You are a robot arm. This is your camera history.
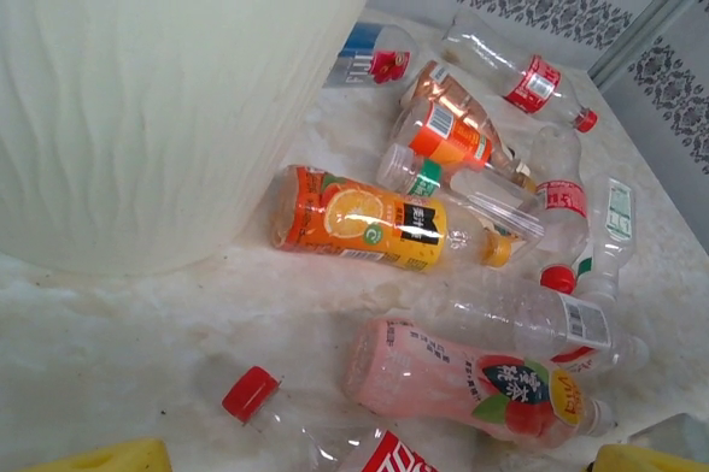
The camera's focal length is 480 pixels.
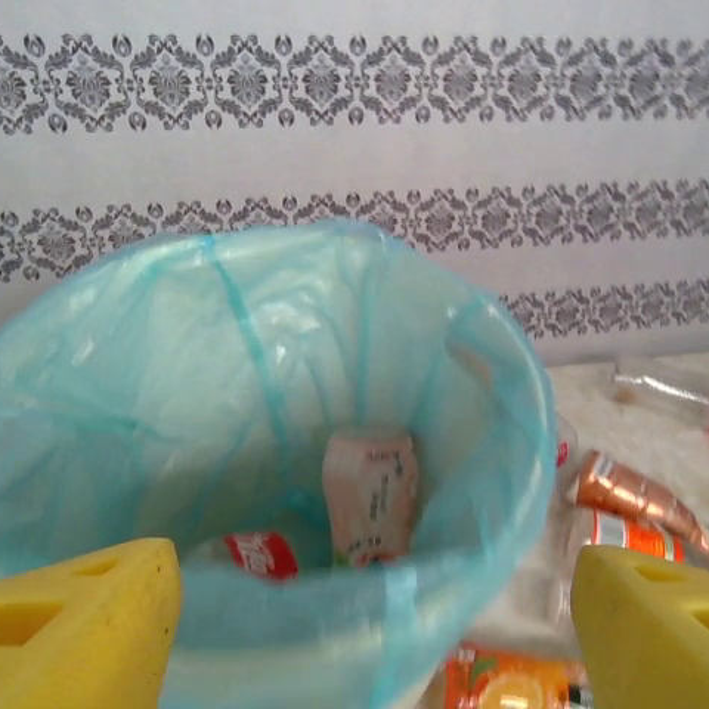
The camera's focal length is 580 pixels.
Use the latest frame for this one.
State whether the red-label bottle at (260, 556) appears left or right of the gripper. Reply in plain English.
Horizontally, the red-label bottle at (260, 556) is offset from the gripper to the left.
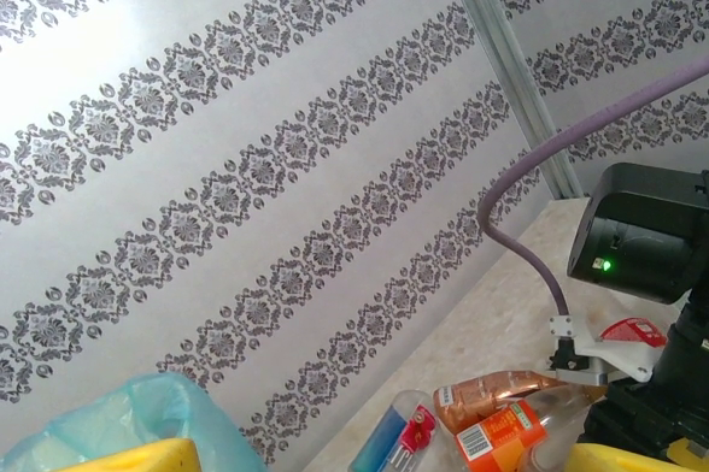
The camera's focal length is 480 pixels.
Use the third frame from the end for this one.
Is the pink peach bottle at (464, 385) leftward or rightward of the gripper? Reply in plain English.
To line up with the pink peach bottle at (464, 385), the gripper must shift right.
